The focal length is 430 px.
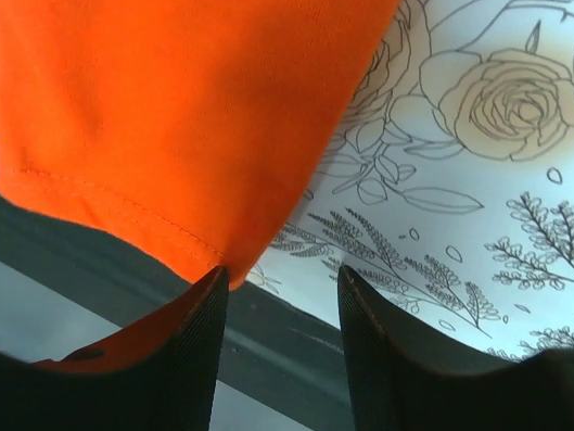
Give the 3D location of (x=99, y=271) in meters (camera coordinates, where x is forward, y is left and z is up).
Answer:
(0.229, 0.102, -0.031)

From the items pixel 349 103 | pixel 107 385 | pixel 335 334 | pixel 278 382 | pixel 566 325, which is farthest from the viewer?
pixel 278 382

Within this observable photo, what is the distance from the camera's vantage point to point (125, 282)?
0.226 m

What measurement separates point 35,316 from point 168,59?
1.000ft

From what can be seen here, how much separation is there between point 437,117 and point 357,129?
0.066 ft

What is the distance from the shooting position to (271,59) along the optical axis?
0.328ft

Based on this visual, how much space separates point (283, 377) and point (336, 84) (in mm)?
178

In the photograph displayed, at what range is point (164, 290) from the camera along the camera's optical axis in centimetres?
21.5

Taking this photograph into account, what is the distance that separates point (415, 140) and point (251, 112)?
42mm

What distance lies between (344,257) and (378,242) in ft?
0.051

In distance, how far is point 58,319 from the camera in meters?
0.316

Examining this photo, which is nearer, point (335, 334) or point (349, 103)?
point (349, 103)

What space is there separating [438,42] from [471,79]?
11 millimetres

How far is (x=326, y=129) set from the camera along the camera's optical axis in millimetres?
109

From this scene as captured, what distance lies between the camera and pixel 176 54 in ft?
0.355

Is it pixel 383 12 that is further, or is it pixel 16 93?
pixel 16 93

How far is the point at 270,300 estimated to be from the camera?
18.3cm

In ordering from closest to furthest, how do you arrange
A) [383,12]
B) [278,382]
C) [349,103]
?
1. [383,12]
2. [349,103]
3. [278,382]

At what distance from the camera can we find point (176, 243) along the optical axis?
0.153 meters

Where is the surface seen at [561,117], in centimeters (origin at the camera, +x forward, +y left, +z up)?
(8.9, -5.8, 2.1)

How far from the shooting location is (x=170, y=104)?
11.9 centimetres

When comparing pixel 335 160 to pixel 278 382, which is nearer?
pixel 335 160

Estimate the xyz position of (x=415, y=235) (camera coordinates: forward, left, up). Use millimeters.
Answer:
(127, -38, -6)
